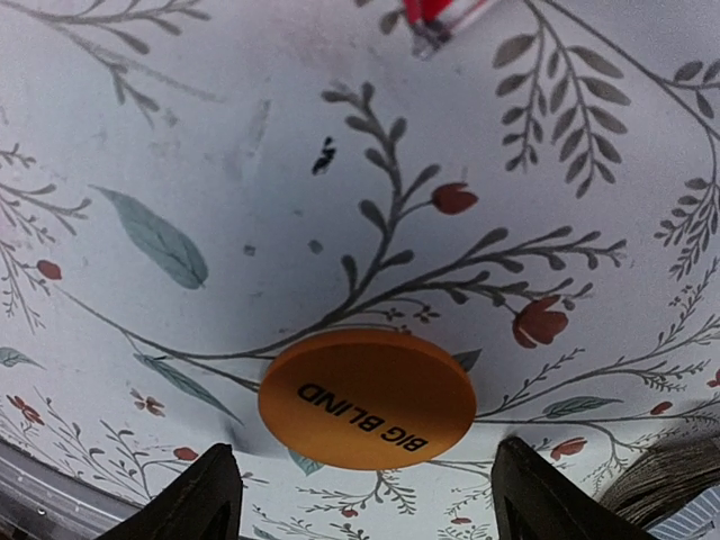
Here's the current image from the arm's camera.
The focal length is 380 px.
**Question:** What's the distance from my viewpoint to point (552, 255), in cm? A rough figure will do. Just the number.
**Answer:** 6

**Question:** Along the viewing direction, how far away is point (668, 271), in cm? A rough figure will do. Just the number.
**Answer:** 6

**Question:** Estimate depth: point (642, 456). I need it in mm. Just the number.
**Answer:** 101

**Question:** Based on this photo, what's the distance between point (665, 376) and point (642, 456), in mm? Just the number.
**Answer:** 49

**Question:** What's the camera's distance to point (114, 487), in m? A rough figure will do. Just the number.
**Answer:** 0.13

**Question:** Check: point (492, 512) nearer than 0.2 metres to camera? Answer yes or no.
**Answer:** yes

